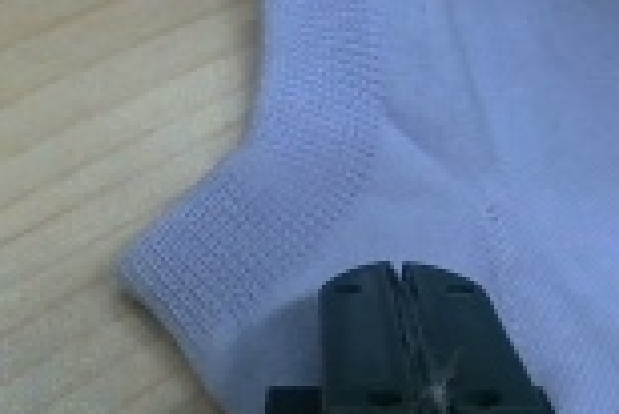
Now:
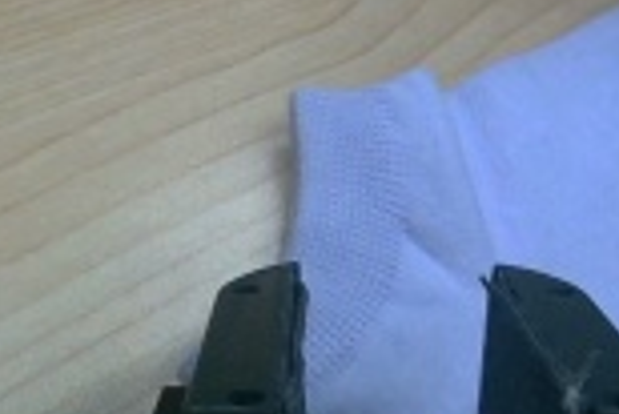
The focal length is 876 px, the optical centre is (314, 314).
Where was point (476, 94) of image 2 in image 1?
out of view
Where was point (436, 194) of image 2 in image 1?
[421, 69]
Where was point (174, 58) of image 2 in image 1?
out of view
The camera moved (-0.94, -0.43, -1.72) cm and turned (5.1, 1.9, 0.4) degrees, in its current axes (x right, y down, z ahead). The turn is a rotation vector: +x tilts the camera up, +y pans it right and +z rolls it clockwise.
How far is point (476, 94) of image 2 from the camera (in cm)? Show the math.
Match in image 1: out of view, so can't triangulate
Estimated depth ≈ 17.2 cm
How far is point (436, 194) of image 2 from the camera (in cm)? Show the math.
Match in image 1: (421, 69)
Lens distortion: small
Without the rotation = (421, 69) rotated by (-5.1, -1.9, -0.4) degrees = (388, 151)
Disparity in x = 388 − 436 = -48 px
Pixels from centre = 388 − 314 = 74 px
Depth = (focal length × move right − pixels from centre × move ahead) / disparity = (876 × (-0.94) − 74 × (-1.72)) / (-48) = (-823.44 − (-127.28)) / (-48) = -696.16 / (-48) = 14.5 cm
